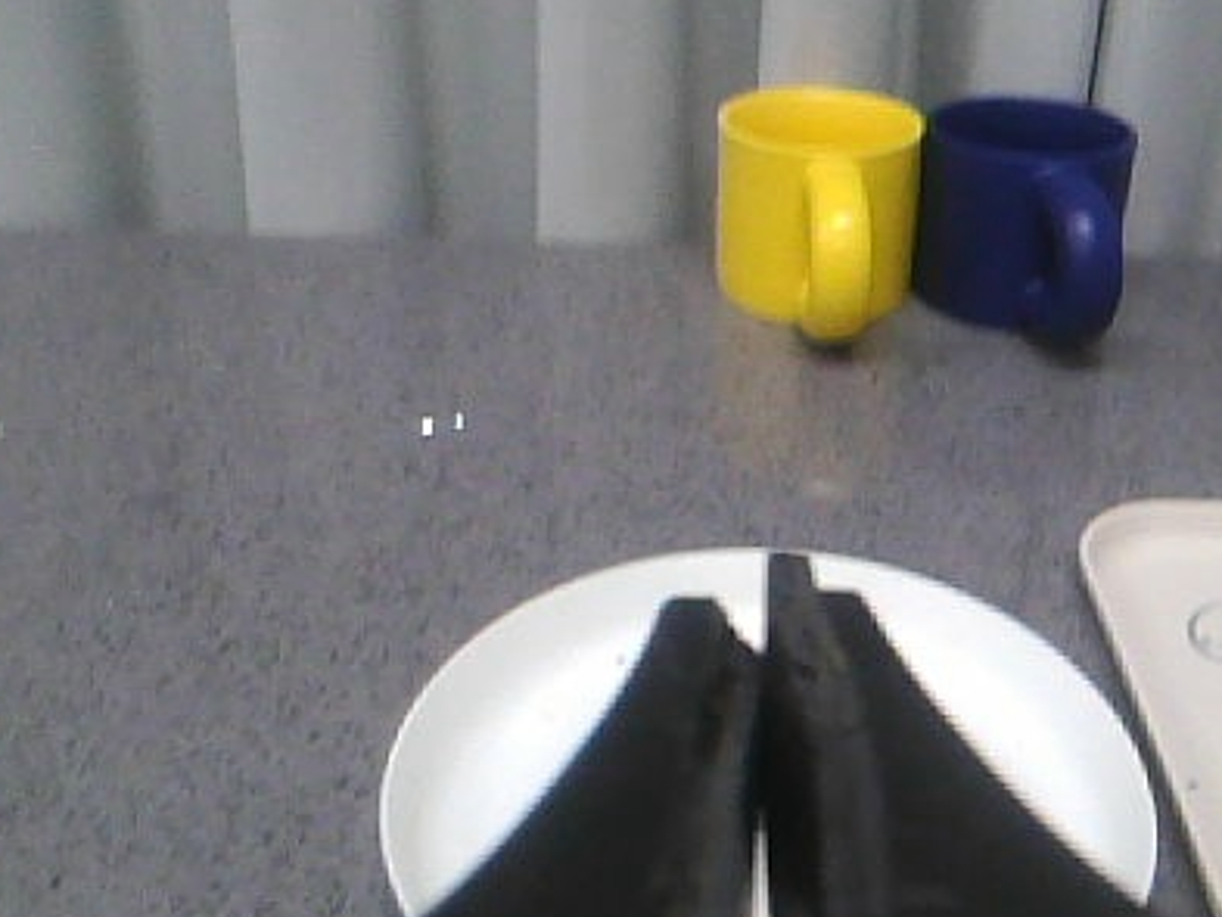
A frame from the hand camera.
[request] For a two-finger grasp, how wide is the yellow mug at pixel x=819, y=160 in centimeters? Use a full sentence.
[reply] The real-world width of the yellow mug at pixel x=819, y=160 is close to 8.3 centimeters.
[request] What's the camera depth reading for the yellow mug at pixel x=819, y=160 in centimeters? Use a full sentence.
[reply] In camera coordinates, the yellow mug at pixel x=819, y=160 has a depth of 61.4 centimeters.
